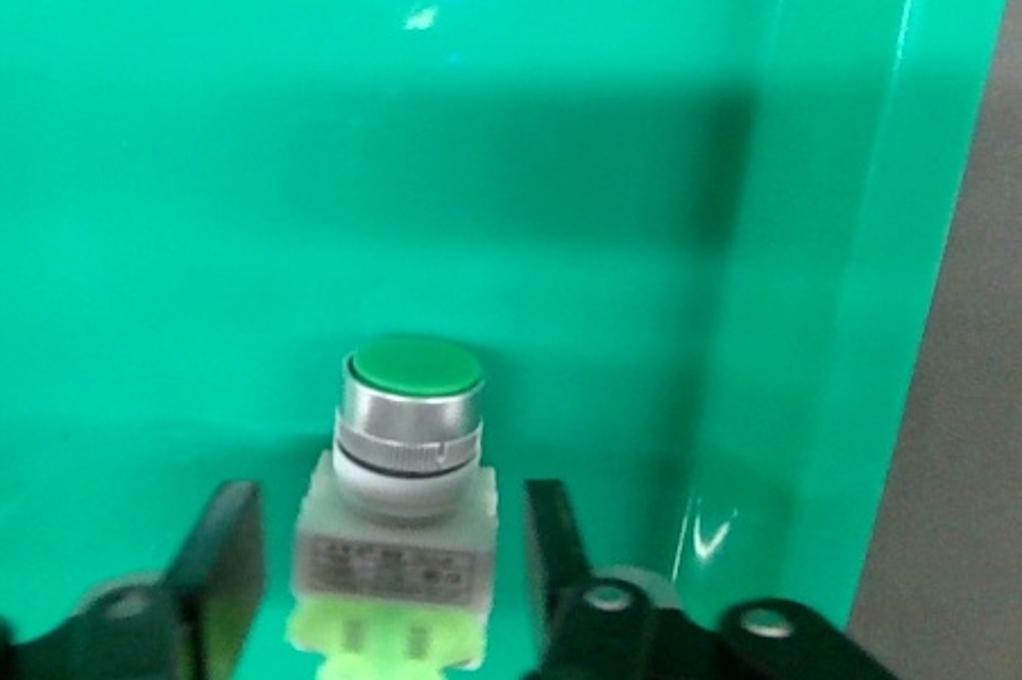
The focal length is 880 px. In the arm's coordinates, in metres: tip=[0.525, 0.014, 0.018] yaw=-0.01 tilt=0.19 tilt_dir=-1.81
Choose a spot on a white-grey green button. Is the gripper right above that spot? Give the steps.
White-grey green button: at (397, 529)
Going straight down, the gripper lands at: (393, 566)
Gap right in the picture: about 0.002 m
Gap up in the picture: about 0.013 m
Picture right, in the arm's axes = (cos(yaw), sin(yaw)) = (cos(-0.01), sin(-0.01)) = (1.000, -0.010)
Picture up, in the arm's axes = (-sin(yaw), cos(yaw)) = (0.010, 1.000)
Move = gap right * picture right + gap up * picture up = 0.002 * (1.000, -0.010) + 0.013 * (0.010, 1.000) = (0.002, 0.013) m
New position = tip + move = (0.525, 0.014) + (0.002, 0.013) = (0.527, 0.027) m
Distance to move = sqrt(0.002^2 + 0.013^2) = 0.013 m
Lined up (within 0.02 m)? 0.013 < 0.02, so yes
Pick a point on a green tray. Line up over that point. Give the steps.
Green tray: at (171, 21)
Going straight down, the gripper lands at: (393, 566)
Gap right in the picture: about -0.038 m
Gap up in the picture: about 0.100 m
Picture right, in the arm's axes = (cos(yaw), sin(yaw)) = (cos(-0.01), sin(-0.01)) = (1.000, -0.010)
Picture up, in the arm's axes = (-sin(yaw), cos(yaw)) = (0.010, 1.000)
Move = gap right * picture right + gap up * picture up = -0.038 * (1.000, -0.010) + 0.100 * (0.010, 1.000) = (-0.037, 0.100) m
New position = tip + move = (0.525, 0.014) + (-0.037, 0.100) = (0.488, 0.114) m
Distance to move = sqrt((-0.037)^2 + 0.100^2) = 0.107 m
Lined up already (within 0.02 m)? 0.107 >= 0.02, so no
